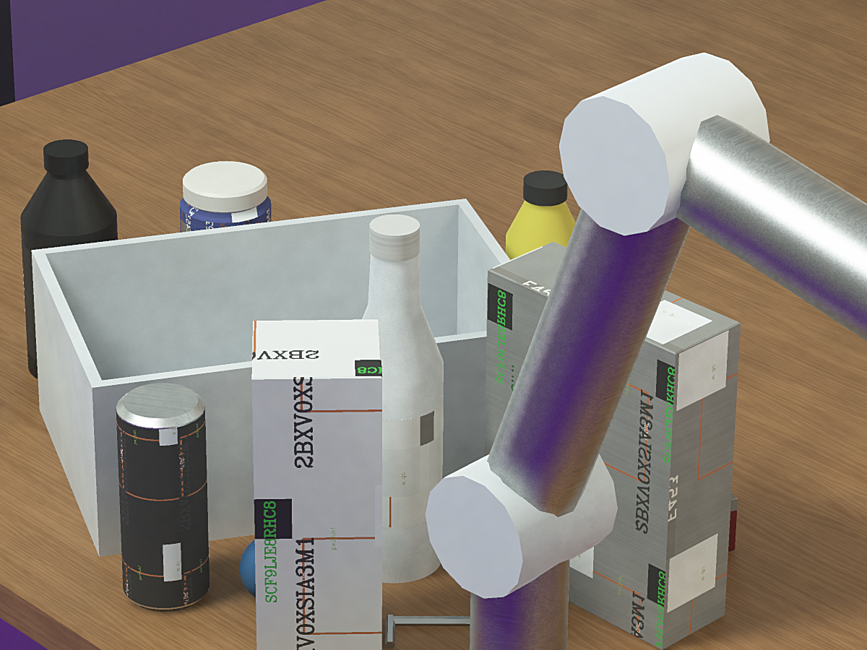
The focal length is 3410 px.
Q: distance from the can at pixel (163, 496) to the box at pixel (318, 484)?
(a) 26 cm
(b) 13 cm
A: (b) 13 cm
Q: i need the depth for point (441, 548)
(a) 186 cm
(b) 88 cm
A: (a) 186 cm
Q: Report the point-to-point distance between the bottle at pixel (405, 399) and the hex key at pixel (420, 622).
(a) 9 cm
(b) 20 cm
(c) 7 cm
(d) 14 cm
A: (d) 14 cm
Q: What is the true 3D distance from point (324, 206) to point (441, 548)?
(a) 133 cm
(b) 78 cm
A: (b) 78 cm
